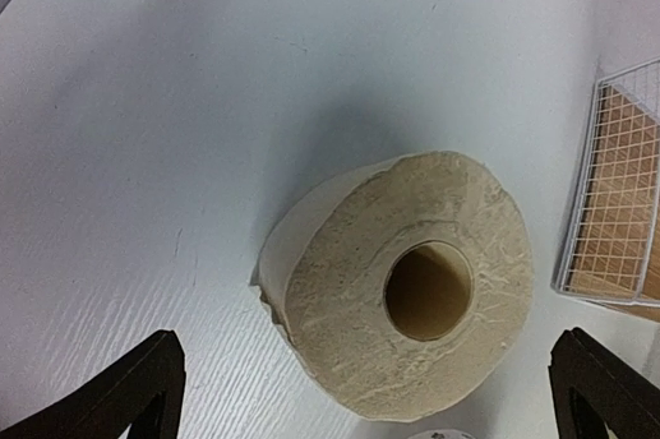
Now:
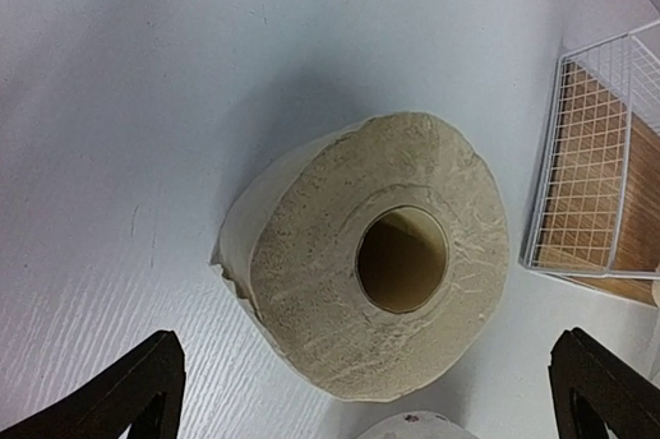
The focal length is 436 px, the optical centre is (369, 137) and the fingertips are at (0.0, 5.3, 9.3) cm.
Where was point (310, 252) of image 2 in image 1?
[341, 283]
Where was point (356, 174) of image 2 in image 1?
[387, 211]
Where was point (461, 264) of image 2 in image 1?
[485, 295]
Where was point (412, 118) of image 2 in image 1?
[442, 156]
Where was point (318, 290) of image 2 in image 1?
[347, 318]
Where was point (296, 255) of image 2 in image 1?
[328, 286]
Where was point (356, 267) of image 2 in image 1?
[384, 297]
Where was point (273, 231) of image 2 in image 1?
[307, 264]
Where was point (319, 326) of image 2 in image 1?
[347, 350]
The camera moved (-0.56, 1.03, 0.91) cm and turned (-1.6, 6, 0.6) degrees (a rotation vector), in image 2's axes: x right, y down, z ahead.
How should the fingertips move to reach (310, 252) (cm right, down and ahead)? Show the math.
Same point in image 1: (341, 283)
Lens distortion: too large to triangulate
Depth by eye ≈ 14.4 cm
Right of the camera = (x - centre x) × depth / focal length = (310 - 369) × 14.4 / 436 = -1.9 cm
Down from the camera = (y - centre y) × depth / focal length = (252 - 137) × 14.4 / 436 = 3.8 cm
From the fingertips = (right, down, depth) - fingertips = (-1.9, 3.8, 14.4) - (0.0, 5.3, 9.3) = (-1.9, -1.5, 5.1) cm
Between the fingers? no
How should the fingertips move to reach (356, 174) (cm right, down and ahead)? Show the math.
Same point in image 1: (387, 211)
Lens distortion: small
Corrected for the turn = (387, 211) rotated by (1.6, -6, -0.6) degrees = (342, 199)
Disparity in y = 199 - 174 = 25 px
Pixels from centre = 199 - 137 = 62 px
Depth = (focal length × move down - pixels from centre × move ahead) / disparity = (436 × 1.03 - 62 × 0.91) / 25 = (449.08 - 56.42) / 25 = 392.66 / 25 = 15.7 cm
Right of the camera = (x - centre x) × depth / focal length = (356 - 369) × 15.7 / 436 = -0.5 cm
Down from the camera = (y - centre y) × depth / focal length = (174 - 137) × 15.7 / 436 = 1.3 cm
From the fingertips = (right, down, depth) - fingertips = (-0.5, 1.3, 15.7) - (0.0, 5.3, 9.3) = (-0.5, -4.0, 6.4) cm
Between the fingers? no
